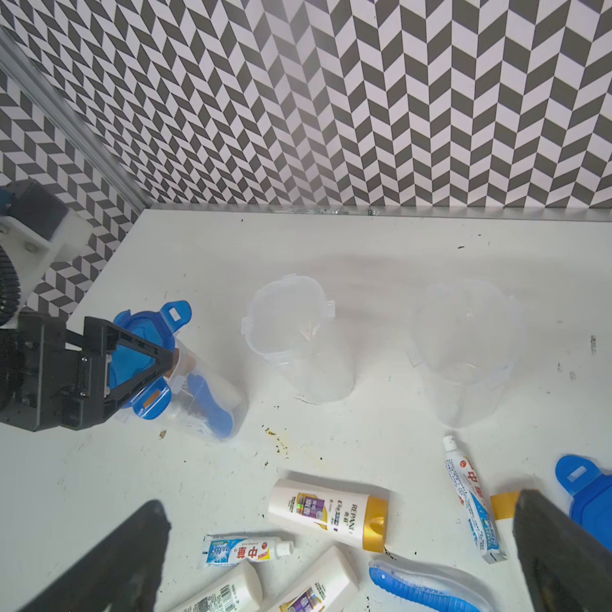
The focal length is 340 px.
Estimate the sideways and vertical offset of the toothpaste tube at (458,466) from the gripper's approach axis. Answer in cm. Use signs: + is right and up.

[13.0, -17.3]

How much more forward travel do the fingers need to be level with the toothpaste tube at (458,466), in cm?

17.1

